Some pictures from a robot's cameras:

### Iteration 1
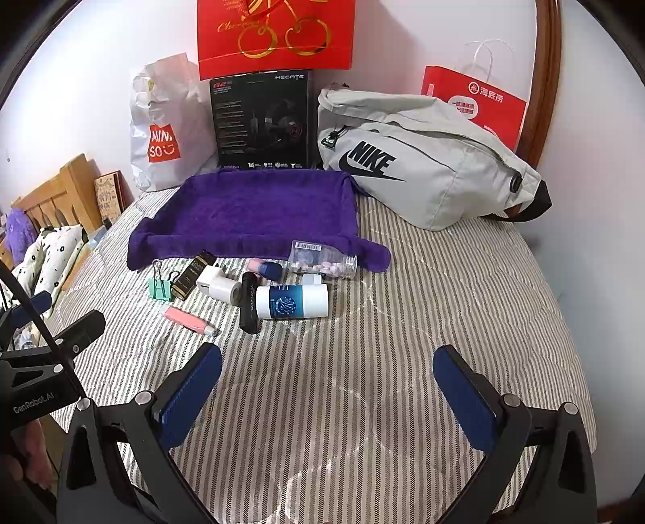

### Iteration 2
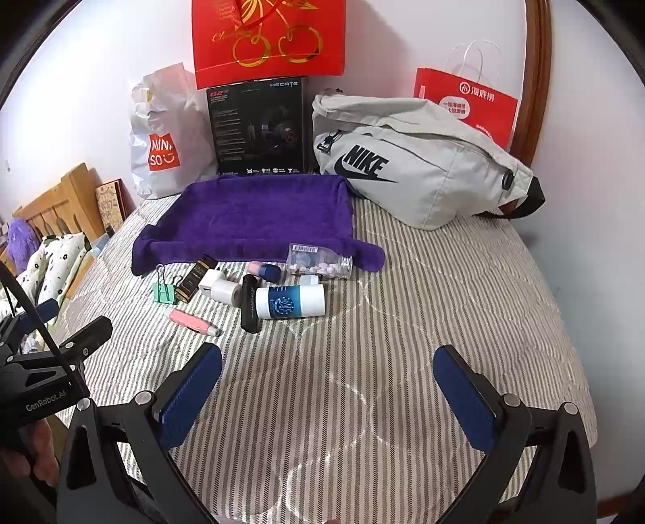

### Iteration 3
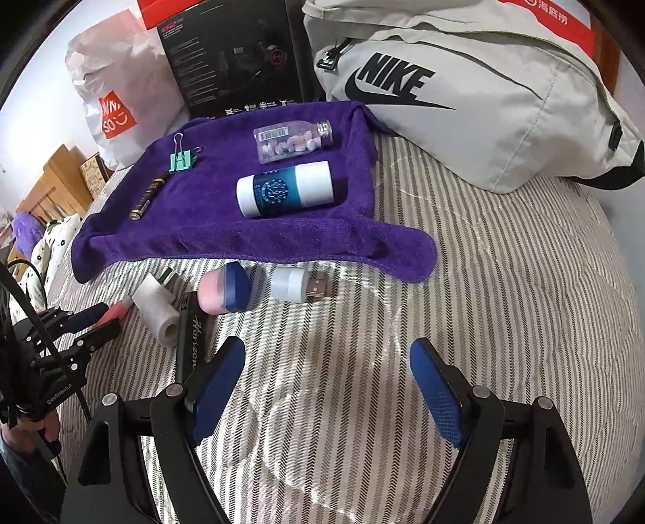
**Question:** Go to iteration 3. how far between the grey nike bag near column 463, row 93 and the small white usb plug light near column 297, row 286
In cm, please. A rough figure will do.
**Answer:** 21cm.

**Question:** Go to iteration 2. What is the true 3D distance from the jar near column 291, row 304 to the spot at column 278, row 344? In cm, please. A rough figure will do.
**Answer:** 5cm.

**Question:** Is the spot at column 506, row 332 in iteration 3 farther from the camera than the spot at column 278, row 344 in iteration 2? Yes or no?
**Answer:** No.

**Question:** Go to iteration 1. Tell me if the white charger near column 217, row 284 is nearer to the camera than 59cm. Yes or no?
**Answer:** Yes.

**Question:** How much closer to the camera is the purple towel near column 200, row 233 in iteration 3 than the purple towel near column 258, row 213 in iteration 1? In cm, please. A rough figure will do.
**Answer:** 23cm.

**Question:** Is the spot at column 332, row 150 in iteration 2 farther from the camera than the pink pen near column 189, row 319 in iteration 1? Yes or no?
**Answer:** Yes.

